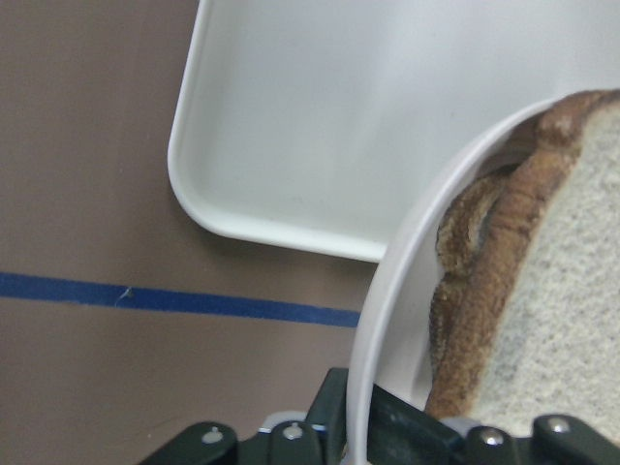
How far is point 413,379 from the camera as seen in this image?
15.8 centimetres

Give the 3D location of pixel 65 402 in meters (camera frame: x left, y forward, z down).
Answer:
(0.110, 0.197, 0.076)

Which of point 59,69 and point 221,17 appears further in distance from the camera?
point 221,17

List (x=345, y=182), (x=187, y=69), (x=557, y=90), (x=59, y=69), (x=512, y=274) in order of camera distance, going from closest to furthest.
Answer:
(x=512, y=274) < (x=59, y=69) < (x=187, y=69) < (x=345, y=182) < (x=557, y=90)

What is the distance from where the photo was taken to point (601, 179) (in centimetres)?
14.0

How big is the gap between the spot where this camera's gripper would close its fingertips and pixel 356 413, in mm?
34

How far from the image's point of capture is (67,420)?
0.653 feet

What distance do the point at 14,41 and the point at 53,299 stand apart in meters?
0.102

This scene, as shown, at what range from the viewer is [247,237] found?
22.2 centimetres

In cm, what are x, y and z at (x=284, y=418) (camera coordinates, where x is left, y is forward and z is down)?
(0.8, 11.6, 4.9)

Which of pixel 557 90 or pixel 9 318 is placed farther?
pixel 557 90

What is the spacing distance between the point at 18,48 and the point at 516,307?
7.83 inches

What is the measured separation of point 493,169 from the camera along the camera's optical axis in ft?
0.486

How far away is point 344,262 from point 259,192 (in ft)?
0.219

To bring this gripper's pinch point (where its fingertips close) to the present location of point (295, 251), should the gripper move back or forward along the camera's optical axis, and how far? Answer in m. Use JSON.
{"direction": "forward", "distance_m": 0.080}

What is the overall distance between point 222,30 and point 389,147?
0.110m

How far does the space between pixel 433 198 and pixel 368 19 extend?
0.464 feet

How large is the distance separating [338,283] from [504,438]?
15.7 cm

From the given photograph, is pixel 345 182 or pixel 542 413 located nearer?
pixel 542 413

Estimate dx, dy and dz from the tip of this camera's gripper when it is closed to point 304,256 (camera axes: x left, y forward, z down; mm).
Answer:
(17, 83, -45)

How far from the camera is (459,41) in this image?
10.55 inches

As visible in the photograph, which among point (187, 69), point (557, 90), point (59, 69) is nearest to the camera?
point (59, 69)

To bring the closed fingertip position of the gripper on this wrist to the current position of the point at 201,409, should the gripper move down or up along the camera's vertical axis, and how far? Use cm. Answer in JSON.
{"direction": "down", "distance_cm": 3.3}

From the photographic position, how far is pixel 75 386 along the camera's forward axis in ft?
0.650

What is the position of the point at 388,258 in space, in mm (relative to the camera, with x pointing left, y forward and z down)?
(-23, 139, 8)

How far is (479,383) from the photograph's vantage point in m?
0.142

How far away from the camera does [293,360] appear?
0.252m
